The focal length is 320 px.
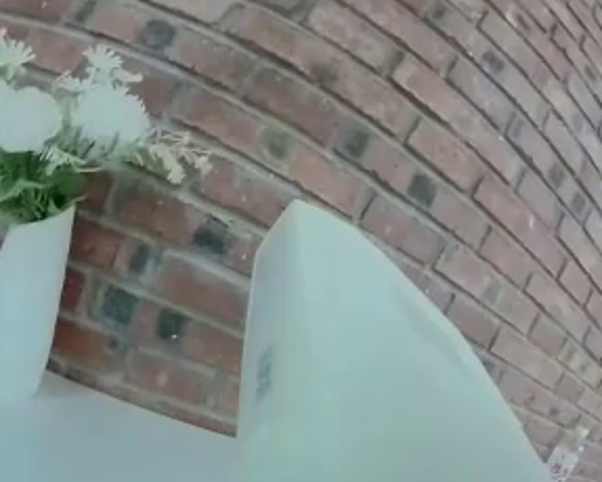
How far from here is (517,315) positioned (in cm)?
44.1

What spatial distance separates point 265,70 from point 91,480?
0.457m

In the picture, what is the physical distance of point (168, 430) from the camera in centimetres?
33.8

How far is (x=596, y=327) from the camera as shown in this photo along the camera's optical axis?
483 millimetres

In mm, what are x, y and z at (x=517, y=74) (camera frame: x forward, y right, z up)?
(428, 310, 283)

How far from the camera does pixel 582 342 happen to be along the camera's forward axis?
47.7cm

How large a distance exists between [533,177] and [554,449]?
617 mm

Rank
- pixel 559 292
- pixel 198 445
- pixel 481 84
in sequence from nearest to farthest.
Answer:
pixel 198 445 < pixel 481 84 < pixel 559 292

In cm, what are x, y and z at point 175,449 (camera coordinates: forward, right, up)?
(31.4, -16.0, -23.0)

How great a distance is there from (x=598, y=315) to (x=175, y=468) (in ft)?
2.652

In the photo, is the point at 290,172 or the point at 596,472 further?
the point at 596,472

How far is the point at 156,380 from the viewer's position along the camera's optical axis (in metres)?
0.358

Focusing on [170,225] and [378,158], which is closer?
[170,225]

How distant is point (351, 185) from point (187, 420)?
0.359 meters

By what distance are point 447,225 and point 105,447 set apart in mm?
493

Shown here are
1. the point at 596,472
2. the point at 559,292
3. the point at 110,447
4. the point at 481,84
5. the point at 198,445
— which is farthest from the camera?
the point at 596,472

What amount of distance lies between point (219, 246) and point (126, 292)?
0.118 meters

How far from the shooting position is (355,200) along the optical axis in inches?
15.53

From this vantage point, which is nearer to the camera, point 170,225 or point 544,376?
point 170,225

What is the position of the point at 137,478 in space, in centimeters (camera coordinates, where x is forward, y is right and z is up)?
(25.0, -17.9, -22.1)

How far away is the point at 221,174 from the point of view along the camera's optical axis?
371 mm

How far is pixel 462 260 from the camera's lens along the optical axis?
1.380 feet

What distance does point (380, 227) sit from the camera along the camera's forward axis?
40.0 centimetres
